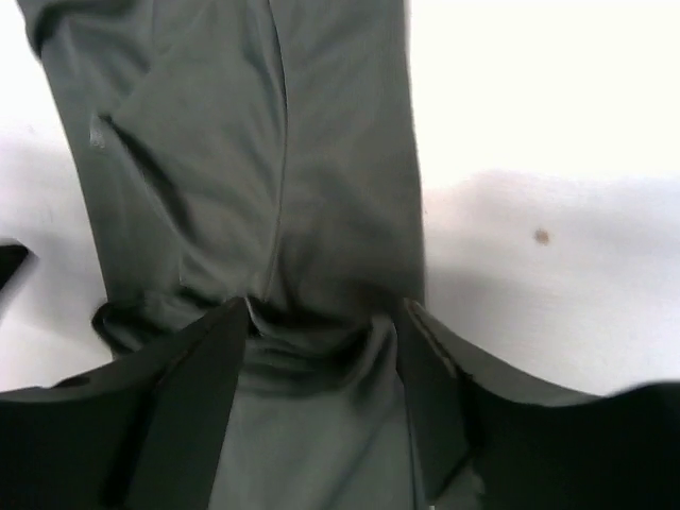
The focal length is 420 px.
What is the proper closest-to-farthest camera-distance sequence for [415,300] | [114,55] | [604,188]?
[604,188] < [415,300] < [114,55]

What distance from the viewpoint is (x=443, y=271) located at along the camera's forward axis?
0.679ft

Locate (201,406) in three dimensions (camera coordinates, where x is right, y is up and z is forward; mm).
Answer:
(-33, -34, 97)

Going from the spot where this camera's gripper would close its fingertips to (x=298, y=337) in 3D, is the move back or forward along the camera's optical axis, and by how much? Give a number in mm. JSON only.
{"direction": "forward", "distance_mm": 74}

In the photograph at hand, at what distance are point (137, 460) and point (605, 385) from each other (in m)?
0.204

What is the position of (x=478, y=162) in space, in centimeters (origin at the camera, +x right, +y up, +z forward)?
(6.3, 4.6, 19.0)

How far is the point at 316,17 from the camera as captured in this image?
0.199 metres

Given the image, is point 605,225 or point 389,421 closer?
point 605,225

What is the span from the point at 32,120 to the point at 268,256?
194 millimetres

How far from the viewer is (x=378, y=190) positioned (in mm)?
206

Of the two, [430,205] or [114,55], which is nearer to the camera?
[430,205]

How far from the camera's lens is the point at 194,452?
0.093m

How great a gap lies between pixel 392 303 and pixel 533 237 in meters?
0.074

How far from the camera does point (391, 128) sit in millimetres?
199

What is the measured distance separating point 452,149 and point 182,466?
0.166m

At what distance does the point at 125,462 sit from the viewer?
0.210 feet

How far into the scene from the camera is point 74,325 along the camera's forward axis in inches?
11.97

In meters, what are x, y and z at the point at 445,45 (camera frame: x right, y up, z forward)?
(0.047, 0.096, 0.184)

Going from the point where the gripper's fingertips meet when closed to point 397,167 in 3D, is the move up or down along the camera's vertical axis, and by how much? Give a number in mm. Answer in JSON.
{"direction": "up", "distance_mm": 62}

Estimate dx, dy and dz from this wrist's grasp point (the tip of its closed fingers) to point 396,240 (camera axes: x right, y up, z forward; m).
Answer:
(0.034, 0.027, 0.058)

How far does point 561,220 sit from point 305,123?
0.429 feet

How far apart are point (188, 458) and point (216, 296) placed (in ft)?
0.535

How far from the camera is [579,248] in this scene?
0.605 ft

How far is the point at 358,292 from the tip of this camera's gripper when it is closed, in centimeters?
7.1

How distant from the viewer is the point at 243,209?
233 millimetres

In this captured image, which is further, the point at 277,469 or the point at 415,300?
the point at 277,469

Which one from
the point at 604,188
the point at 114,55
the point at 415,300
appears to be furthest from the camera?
the point at 114,55
